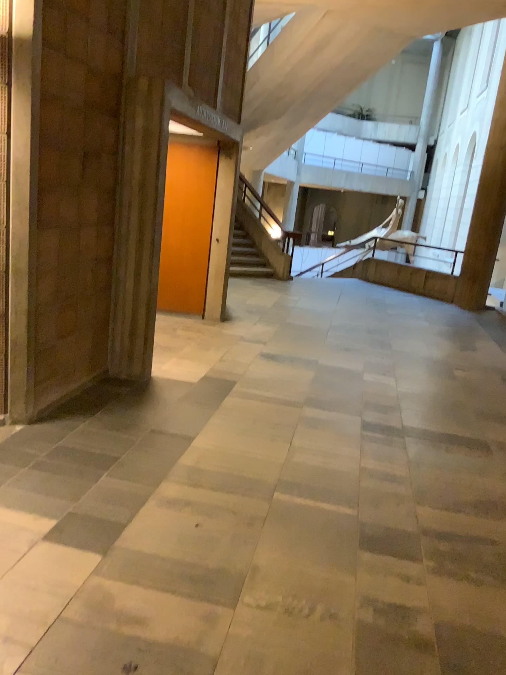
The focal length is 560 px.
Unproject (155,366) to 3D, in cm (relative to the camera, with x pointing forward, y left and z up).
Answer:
(490, 84, -32)

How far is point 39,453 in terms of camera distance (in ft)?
10.3

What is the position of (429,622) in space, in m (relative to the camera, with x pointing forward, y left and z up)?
(2.21, -0.70, -1.15)

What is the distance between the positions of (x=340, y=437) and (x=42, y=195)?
8.08 feet

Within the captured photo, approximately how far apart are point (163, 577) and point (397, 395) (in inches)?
121

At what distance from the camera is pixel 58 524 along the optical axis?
8.31ft

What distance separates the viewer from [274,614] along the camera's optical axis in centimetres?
215

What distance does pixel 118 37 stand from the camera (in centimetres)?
391

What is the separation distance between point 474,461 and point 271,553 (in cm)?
183

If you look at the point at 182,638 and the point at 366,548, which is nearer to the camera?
the point at 182,638

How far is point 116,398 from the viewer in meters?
4.07

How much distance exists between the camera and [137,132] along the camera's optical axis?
4.09 meters

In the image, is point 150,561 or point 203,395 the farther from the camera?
point 203,395

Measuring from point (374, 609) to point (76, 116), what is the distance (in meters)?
3.21

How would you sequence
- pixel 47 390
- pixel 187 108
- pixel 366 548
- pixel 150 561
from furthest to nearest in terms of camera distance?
1. pixel 187 108
2. pixel 47 390
3. pixel 366 548
4. pixel 150 561

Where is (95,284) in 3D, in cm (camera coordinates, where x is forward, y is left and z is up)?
(422, 118, 34)

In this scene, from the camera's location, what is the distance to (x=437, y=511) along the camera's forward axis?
304 centimetres

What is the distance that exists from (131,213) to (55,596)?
110 inches

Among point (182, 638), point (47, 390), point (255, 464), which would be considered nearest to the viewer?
point (182, 638)

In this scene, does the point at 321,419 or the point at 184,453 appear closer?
the point at 184,453

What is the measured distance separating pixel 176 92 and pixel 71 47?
1.22 metres

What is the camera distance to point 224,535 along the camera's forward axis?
103 inches

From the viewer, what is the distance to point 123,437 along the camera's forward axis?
11.4 feet
